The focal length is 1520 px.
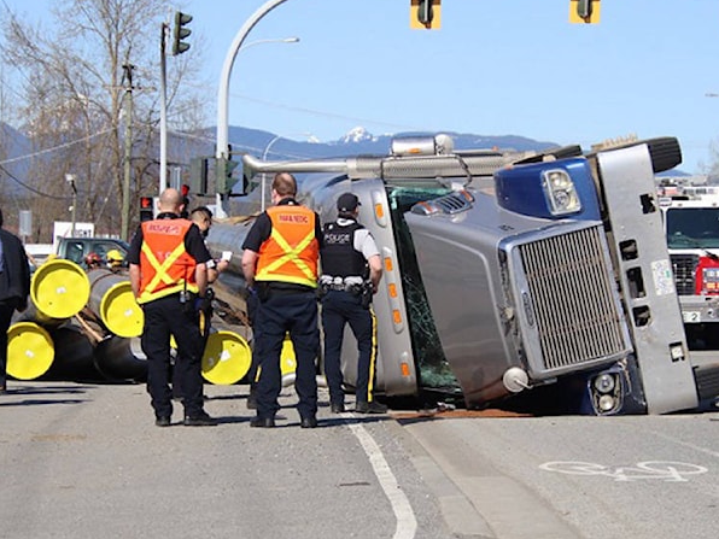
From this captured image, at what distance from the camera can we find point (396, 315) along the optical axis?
14296 mm

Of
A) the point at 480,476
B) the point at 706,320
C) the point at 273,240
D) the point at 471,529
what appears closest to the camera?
the point at 471,529

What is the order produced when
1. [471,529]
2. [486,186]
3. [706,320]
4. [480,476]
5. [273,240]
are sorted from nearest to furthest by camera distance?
[471,529], [480,476], [273,240], [486,186], [706,320]

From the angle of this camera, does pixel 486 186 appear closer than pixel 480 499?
No

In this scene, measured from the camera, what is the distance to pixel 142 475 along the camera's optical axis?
32.1 ft

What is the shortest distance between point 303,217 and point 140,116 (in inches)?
2107

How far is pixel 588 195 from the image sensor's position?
1331 centimetres

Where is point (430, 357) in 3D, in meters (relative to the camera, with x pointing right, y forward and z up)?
(0.67, 14.50, -0.84)

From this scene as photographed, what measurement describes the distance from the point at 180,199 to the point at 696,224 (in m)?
17.7

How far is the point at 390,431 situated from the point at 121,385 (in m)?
6.63

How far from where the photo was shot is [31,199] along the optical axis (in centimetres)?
7929

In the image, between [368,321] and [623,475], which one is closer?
[623,475]

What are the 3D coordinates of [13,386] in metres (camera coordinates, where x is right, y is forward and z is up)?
(-4.05, 17.93, -1.37)

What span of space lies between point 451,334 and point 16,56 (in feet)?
181

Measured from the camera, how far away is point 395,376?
14398 mm

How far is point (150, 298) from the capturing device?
12442 millimetres

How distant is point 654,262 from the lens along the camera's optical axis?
43.5 feet

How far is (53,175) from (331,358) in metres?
60.8

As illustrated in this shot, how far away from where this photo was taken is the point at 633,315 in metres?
13.2

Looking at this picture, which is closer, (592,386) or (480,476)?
(480,476)

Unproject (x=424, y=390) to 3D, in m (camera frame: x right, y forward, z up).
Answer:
(0.62, 14.64, -1.16)

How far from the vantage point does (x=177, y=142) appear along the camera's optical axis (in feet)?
221

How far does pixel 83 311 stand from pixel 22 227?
1131 inches
